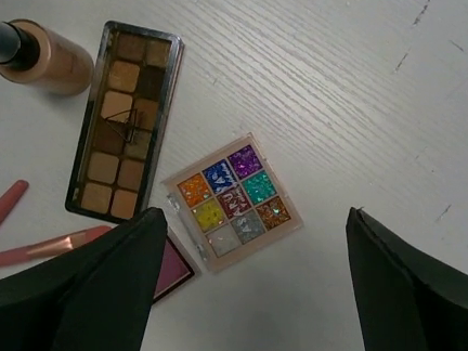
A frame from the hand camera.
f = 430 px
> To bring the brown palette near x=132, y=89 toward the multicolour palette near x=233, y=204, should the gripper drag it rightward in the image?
yes
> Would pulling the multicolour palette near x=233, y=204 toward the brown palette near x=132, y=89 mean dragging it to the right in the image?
no
